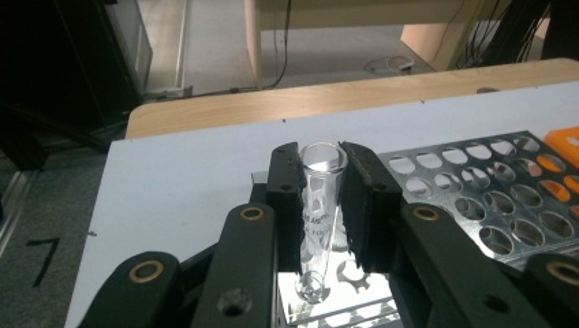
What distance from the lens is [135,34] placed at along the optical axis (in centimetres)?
160.8

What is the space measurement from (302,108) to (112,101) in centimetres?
121.3

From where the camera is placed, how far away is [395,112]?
393mm

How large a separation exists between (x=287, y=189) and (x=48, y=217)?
1.330 meters

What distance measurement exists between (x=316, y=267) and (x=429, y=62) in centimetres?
210.5

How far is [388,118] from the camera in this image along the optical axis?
0.385 meters

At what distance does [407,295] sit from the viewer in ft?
0.236

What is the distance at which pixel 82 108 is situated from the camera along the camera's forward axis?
1.250 m

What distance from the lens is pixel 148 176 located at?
30.3cm

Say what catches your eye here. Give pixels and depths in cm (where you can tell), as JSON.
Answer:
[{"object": "clear glass test tube", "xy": [314, 226]}, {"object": "silver metal rack", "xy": [471, 198], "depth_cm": 19.9}]

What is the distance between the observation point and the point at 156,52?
1995 mm

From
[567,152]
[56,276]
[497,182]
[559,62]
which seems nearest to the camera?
[497,182]

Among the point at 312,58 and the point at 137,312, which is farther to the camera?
the point at 312,58

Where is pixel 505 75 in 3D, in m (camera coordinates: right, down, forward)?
(0.379, -0.155, 0.515)

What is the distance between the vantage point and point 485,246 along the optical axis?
17.5 centimetres

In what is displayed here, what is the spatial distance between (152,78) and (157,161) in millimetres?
1655

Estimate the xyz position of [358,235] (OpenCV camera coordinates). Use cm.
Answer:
(2.0, 2.1, 8.8)

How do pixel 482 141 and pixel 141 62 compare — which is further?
pixel 141 62
